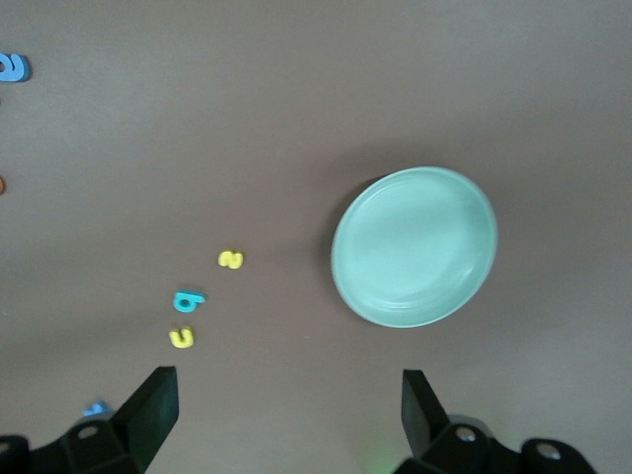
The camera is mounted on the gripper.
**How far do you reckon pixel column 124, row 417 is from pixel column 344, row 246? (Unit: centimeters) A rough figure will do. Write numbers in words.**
Thirty-five centimetres.

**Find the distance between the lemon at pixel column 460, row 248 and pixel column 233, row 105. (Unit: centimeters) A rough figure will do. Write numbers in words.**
Not in the image.

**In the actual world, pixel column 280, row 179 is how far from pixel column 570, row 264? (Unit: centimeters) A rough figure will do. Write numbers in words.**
Forty centimetres.

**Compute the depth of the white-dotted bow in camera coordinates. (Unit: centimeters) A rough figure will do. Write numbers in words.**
Not found.

